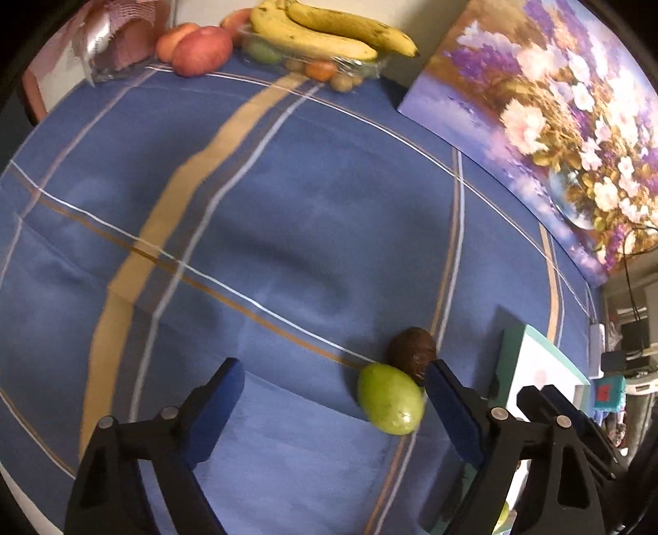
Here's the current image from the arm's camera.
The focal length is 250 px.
If you stretched a string from the spot at pixel (x=411, y=389) straight to the spot at pixel (x=127, y=324), how long would it be?
A. 19 centimeters
B. 12 centimeters

A

From the camera, how far is the spot at pixel (x=127, y=324)?
A. 8 centimeters
B. 5 centimeters
C. 12 centimeters
D. 19 centimeters

C

From the spot at pixel (x=499, y=290), how far is the spot at pixel (x=521, y=164)?
A. 12 centimeters
B. 20 centimeters
C. 33 centimeters
D. 55 centimeters

B

does the spot at pixel (x=309, y=422) sit closer to the lens than the spot at pixel (x=521, y=164) does
A. No
B. Yes

B

closest to cam between the spot at pixel (x=499, y=290) and the spot at pixel (x=316, y=398)?
A. the spot at pixel (x=316, y=398)
B. the spot at pixel (x=499, y=290)

A

